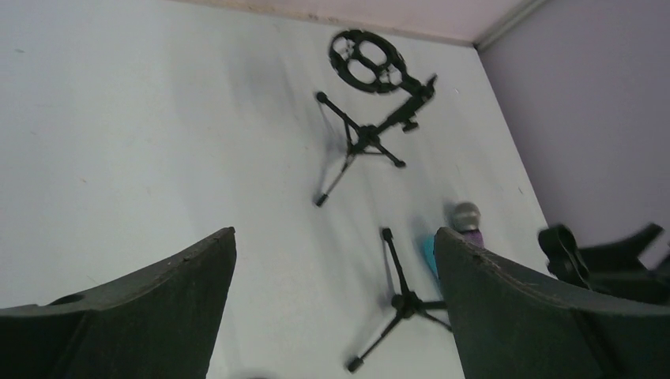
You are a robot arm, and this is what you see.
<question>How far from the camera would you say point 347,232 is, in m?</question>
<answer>Around 0.52 metres</answer>
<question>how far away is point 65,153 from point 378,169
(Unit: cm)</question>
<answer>Around 43 centimetres</answer>
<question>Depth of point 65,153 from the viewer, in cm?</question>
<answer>Around 37 centimetres</answer>
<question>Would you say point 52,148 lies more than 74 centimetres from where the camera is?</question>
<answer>No</answer>
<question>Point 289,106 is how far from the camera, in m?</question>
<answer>Around 0.54 metres</answer>
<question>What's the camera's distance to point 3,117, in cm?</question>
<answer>Around 36 centimetres</answer>
